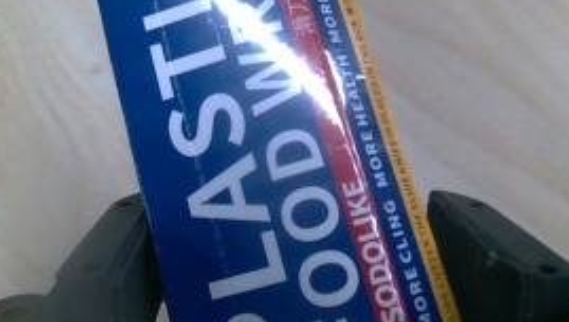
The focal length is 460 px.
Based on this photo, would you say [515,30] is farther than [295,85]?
Yes

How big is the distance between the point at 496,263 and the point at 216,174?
4.8 centimetres

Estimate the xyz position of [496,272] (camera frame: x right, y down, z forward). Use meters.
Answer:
(0.034, 0.018, 0.075)

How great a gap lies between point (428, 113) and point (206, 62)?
0.277 feet

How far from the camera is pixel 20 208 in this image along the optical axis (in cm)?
13.0

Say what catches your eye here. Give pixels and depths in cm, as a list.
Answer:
- long plastic-wrap box (271, 183): 7.7 cm

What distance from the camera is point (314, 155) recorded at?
3.08 inches

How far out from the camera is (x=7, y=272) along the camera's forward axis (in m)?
0.126

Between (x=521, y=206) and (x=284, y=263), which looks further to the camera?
(x=521, y=206)

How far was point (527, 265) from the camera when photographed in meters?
0.071

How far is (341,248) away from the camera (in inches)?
2.97

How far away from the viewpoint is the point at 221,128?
79mm

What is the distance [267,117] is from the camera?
0.261 feet

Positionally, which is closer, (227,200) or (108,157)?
(227,200)

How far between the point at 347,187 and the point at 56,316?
4.9cm

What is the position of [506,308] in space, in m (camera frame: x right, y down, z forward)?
(0.035, 0.023, 0.073)

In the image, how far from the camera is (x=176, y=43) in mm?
82
